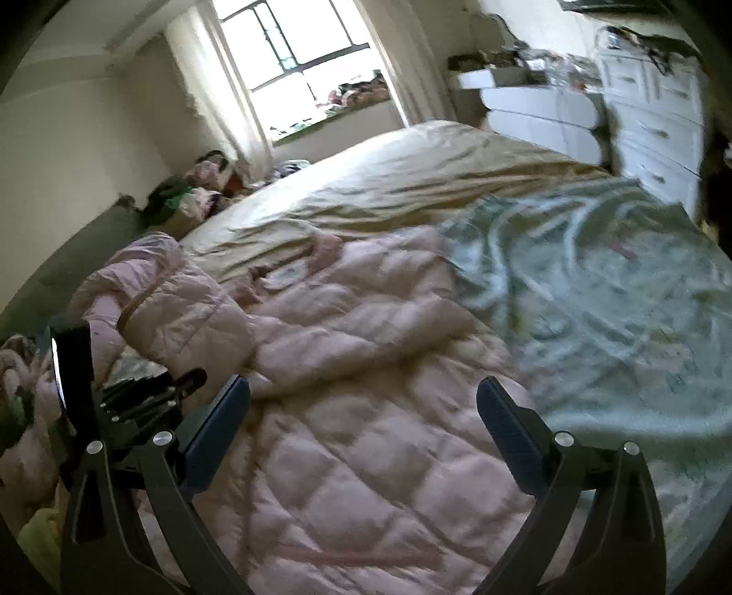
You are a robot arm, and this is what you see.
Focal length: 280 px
> How far is pixel column 378, row 80 from where the picture was taken?
2.01 meters
> From where this photo was taken, how far away is pixel column 342, row 59?
2.25 meters
> What is the depth value of pixel column 495, row 479?
0.15 meters
> What depth would a depth sensor at the camera report for pixel column 287, row 135?
2.27 meters
> What distance is pixel column 233, row 408 from the camera at?
0.09 meters
> Any idea how far pixel column 540, row 163 is from pixel column 378, row 80?
2.31 meters
> Which is farther away in this picture, pixel column 540, row 163 or pixel column 314, row 111?
pixel column 314, row 111
